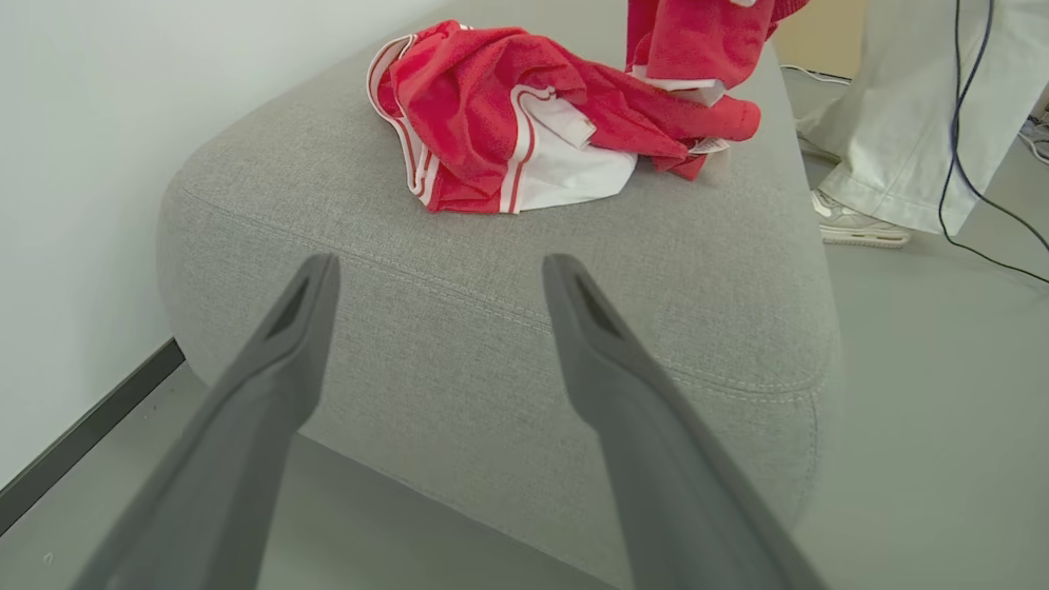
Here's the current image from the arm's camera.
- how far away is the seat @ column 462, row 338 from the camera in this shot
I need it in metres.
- The distance between the lens and the seat @ column 462, row 338 is 0.355 m.
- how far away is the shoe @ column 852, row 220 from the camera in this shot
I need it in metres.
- The distance between the lens and the shoe @ column 852, row 220 is 0.975 m.
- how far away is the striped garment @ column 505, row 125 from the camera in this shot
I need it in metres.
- The distance between the lens and the striped garment @ column 505, row 125 is 0.352 m.
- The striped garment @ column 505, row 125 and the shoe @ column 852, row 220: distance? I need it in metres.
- Going straight from the striped garment @ column 505, row 125 to the shoe @ column 852, row 220 covers 0.968 m.
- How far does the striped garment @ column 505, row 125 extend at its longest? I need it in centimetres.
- Along its longest axis, the striped garment @ column 505, row 125 measures 31.0 cm.
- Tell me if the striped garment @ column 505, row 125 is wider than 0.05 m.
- yep
